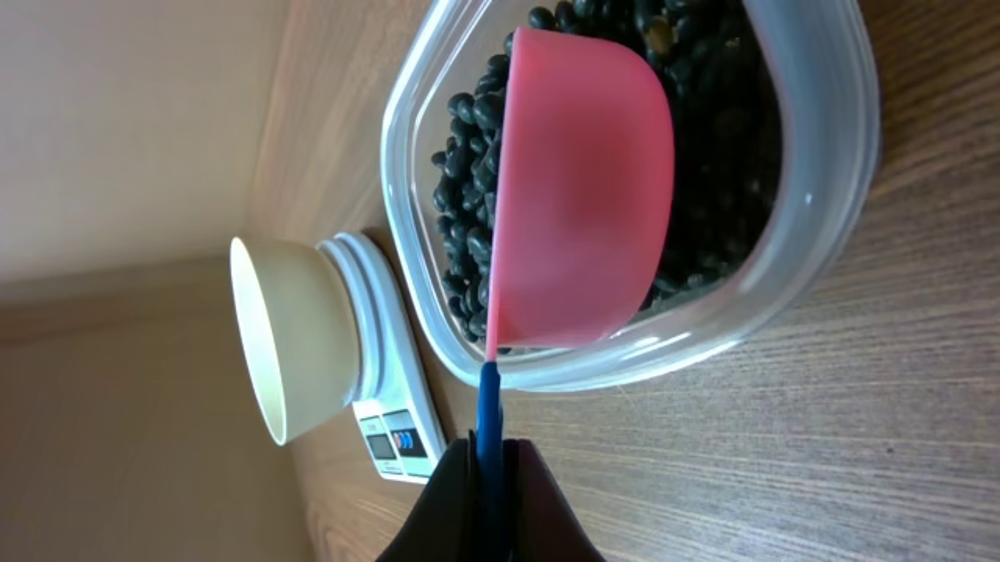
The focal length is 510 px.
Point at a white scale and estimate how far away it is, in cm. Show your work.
Location: (397, 416)
Opposite edges: (341, 235), (416, 481)
Apparent span = √((416 − 341)² + (481 − 235)²) = 257 px
Physical span ≈ 20.8 cm
Depth = focal length × physical span / apparent span = 510 × 20.8 / 257 = 41.3 cm
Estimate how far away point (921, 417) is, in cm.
13.2
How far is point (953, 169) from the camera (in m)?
0.118
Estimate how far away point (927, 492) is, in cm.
13.4
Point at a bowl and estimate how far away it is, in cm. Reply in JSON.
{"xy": [810, 32], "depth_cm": 7.3}
